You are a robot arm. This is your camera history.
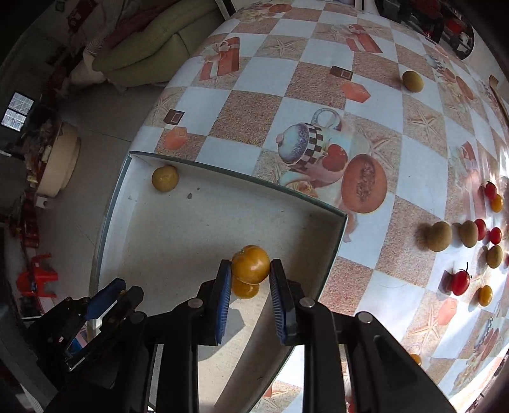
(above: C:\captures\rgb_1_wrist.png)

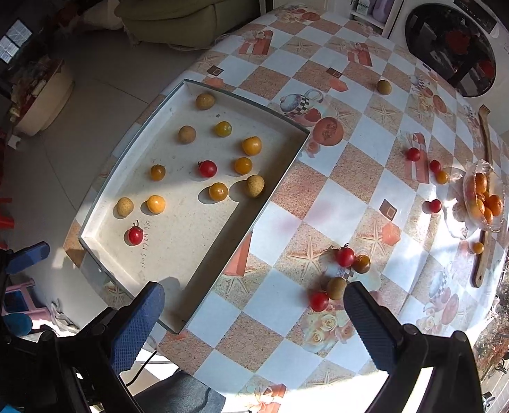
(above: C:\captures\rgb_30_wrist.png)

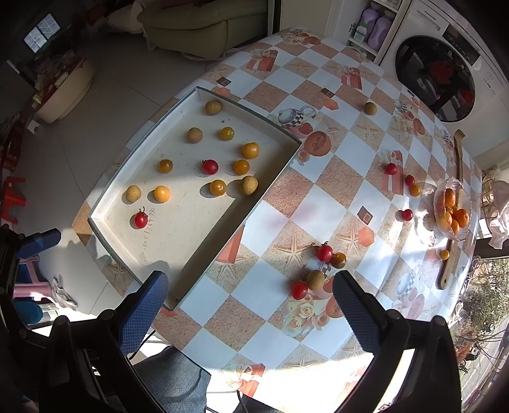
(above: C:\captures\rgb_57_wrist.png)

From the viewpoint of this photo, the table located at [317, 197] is 11 in away.
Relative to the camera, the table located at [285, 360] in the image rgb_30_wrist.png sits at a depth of 8 in.
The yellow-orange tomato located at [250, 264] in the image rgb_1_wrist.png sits 4 in from the camera.
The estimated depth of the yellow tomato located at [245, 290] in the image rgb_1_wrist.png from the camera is 6 in.
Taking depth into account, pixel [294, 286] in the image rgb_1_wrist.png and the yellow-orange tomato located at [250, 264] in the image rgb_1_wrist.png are 1 in apart.
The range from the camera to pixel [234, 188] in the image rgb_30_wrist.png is 10 in.
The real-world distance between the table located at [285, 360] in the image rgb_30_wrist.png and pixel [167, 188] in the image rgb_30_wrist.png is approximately 11 in.
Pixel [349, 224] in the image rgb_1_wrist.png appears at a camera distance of 6 in.
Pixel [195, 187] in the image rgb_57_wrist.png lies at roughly 11 in from the camera.
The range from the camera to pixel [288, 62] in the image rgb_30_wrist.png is 12 in.
